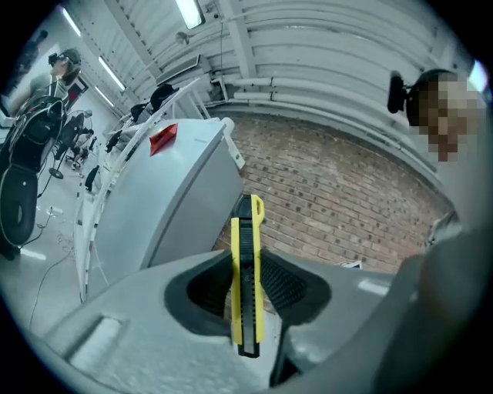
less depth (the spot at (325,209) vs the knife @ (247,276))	The knife @ (247,276)
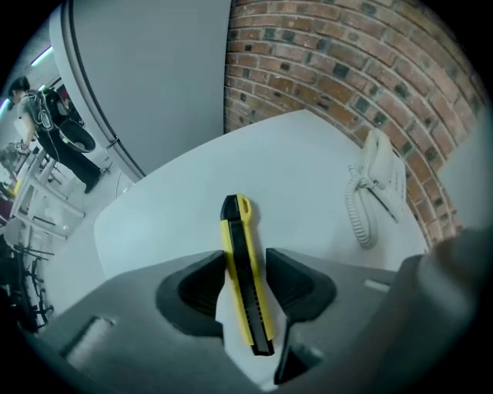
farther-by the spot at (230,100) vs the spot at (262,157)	33.7 centimetres
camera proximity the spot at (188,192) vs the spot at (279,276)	The spot at (279,276)
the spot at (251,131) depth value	20.8 centimetres
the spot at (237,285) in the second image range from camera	9.2 centimetres
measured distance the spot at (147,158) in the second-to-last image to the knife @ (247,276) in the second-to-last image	59.5 centimetres
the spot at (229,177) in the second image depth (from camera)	15.3 centimetres
